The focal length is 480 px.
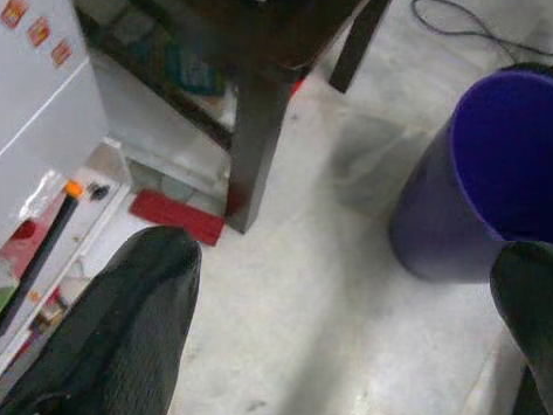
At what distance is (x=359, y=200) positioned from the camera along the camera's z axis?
876mm

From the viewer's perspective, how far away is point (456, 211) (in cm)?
57.7

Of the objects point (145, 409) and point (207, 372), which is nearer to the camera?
point (145, 409)

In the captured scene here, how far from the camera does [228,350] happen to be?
74.5 centimetres

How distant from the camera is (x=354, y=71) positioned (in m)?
0.895

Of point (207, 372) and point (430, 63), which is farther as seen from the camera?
point (430, 63)

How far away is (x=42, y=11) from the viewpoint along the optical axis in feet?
1.331

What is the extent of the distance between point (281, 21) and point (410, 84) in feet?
2.082

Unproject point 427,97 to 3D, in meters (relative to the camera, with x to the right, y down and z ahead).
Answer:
(0.315, -0.229, 0.982)

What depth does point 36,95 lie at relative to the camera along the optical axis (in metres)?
0.457

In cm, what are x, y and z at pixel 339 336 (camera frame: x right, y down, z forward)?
(10.4, 21.3, 78.0)

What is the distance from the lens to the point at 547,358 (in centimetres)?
8.2

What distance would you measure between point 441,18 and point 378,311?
2.281ft

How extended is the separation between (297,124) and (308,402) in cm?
49.3

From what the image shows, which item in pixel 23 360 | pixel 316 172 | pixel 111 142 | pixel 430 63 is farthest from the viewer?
pixel 430 63

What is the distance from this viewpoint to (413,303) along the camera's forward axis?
0.822 m

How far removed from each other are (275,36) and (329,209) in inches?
18.72
